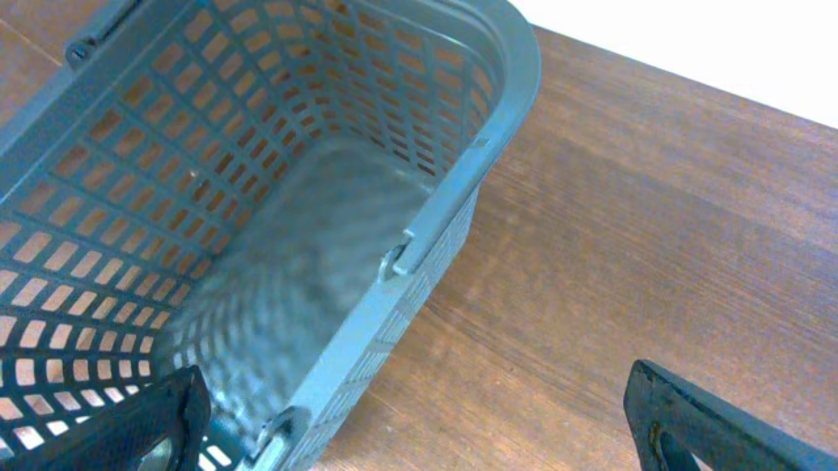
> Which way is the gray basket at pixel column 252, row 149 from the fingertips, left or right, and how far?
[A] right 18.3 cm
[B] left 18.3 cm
[B]
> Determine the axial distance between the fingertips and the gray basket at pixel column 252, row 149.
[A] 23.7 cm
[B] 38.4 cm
[B]
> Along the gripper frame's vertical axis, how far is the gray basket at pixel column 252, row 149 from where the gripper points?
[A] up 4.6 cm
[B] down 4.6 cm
[B]
